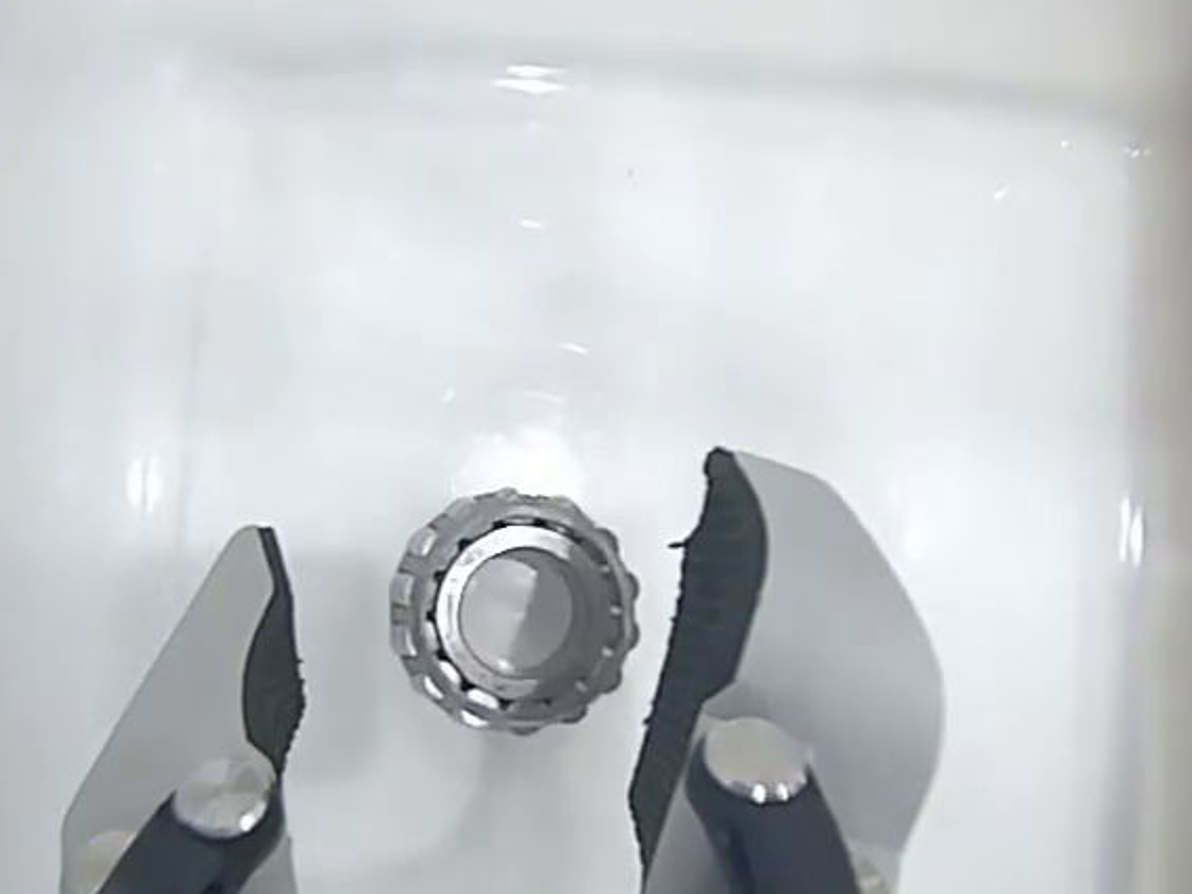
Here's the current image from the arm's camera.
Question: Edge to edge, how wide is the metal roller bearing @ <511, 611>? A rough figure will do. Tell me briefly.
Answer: Probably around 36 millimeters.

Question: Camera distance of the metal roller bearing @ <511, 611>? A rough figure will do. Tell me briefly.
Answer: It's 155 millimeters away.

